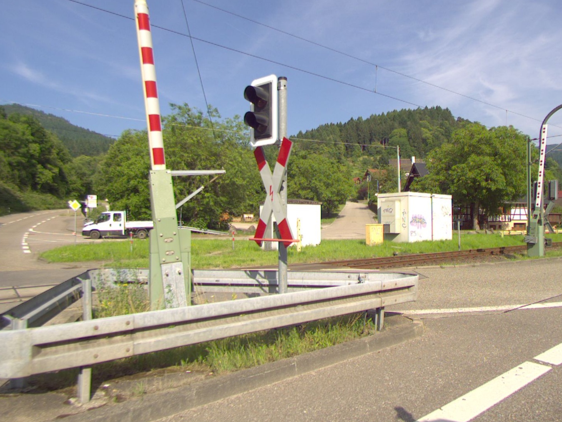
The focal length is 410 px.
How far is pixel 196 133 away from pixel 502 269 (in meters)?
30.1

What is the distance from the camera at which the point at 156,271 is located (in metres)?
11.5

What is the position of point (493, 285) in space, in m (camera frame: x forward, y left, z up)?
(8.65, -4.60, -1.54)

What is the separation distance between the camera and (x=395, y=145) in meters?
34.9

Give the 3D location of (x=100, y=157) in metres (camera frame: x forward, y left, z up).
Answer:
(60.57, 25.41, 7.20)

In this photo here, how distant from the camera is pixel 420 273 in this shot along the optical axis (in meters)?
10.5

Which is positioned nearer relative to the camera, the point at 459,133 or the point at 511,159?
the point at 511,159

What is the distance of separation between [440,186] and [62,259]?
41.3 m

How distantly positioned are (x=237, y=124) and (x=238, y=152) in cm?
341

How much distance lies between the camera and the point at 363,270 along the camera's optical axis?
36.7 ft

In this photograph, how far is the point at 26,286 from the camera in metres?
9.22

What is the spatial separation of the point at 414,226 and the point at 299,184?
146 ft

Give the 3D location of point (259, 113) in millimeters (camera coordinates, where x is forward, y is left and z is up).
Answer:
(4794, 243, 1078)

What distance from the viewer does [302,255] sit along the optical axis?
16726 millimetres

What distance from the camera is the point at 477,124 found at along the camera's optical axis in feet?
145

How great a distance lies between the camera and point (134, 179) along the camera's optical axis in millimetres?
45187

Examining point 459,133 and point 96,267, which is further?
point 459,133

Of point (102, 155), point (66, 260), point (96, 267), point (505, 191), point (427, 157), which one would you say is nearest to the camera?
point (96, 267)

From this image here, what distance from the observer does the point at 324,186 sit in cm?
6562

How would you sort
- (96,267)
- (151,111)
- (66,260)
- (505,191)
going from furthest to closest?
(505,191)
(66,260)
(96,267)
(151,111)

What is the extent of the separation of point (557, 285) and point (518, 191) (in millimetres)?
48384

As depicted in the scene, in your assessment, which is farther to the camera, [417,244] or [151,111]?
[417,244]

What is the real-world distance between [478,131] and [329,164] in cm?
3201
